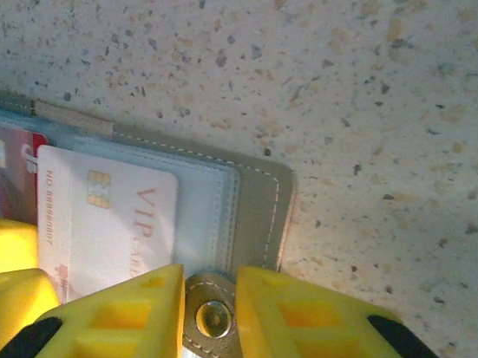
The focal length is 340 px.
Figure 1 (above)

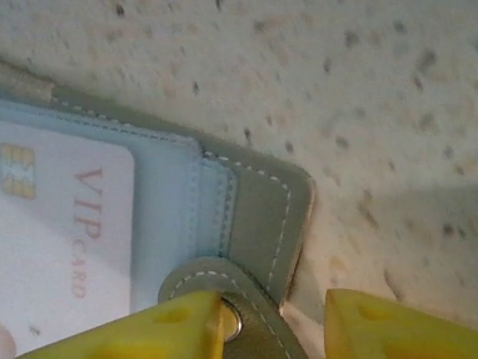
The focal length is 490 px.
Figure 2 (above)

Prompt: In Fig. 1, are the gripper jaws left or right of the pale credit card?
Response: Right.

